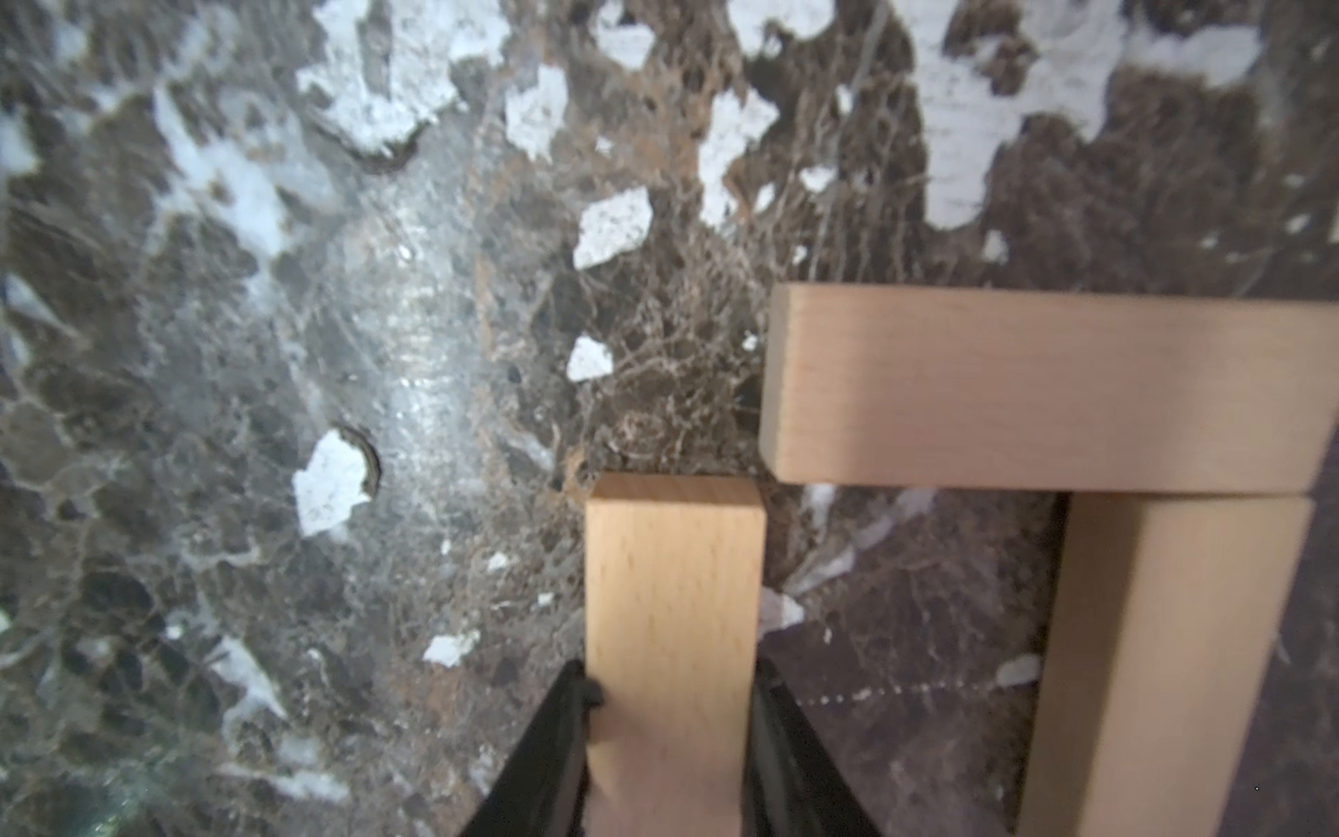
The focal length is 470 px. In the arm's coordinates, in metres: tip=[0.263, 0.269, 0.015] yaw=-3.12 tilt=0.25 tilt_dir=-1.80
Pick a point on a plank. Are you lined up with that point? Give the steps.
Plank: at (676, 533)
Going straight down, the gripper lands at: (667, 687)
Gap right in the image ≈ 0.001 m
Gap up in the image ≈ 0.037 m
Image right, in the arm's axes = (cos(yaw), sin(yaw)) = (cos(-3.12), sin(-3.12)) = (-1.000, -0.022)
Image up, in the arm's axes = (-sin(yaw), cos(yaw)) = (0.022, -1.000)
Move = gap right × image right + gap up × image up = 0.001 × (-1.000, -0.022) + 0.037 × (0.022, -1.000) = (0.000, -0.037) m
Target = tip + move = (0.263, 0.269) + (0.000, -0.037) = (0.263, 0.232) m
Length of the move = √(0.000² + (-0.037)²) = 0.037 m
Lined up (within 0.02 m)? 0.037 ≥ 0.02, so no
